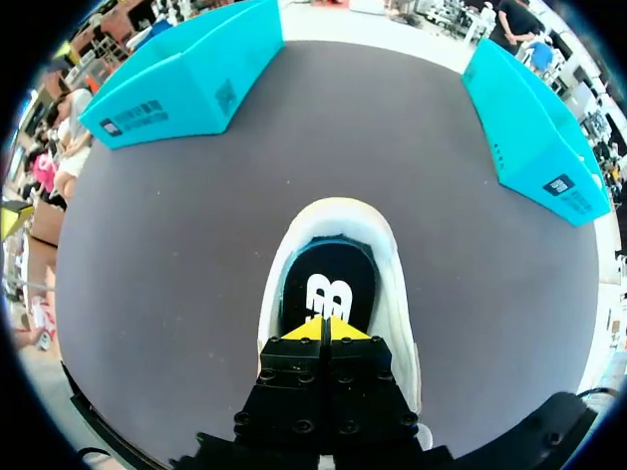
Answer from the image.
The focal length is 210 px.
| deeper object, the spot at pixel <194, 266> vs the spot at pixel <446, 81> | the spot at pixel <446, 81> |
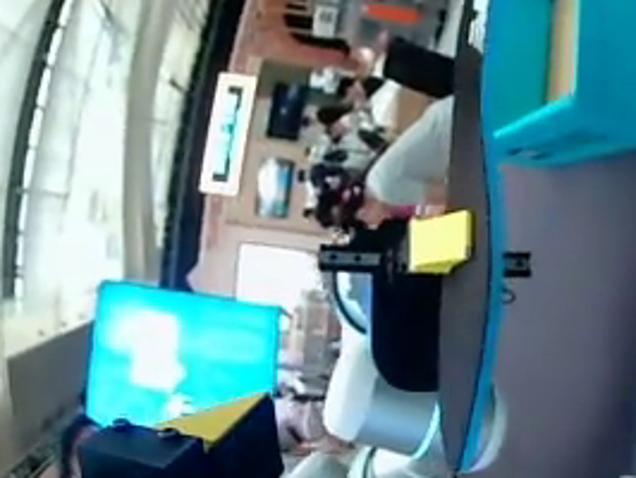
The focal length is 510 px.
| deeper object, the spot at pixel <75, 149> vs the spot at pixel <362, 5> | the spot at pixel <75, 149> |
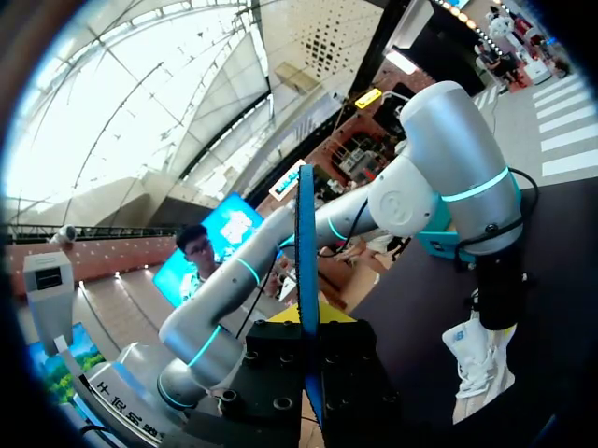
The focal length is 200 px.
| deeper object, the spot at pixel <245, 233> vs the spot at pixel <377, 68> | the spot at pixel <377, 68> |
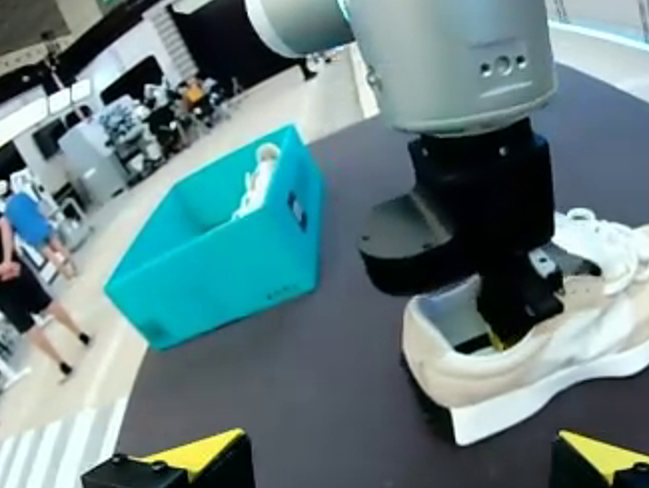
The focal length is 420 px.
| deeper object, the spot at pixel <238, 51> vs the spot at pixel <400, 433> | the spot at pixel <238, 51> |
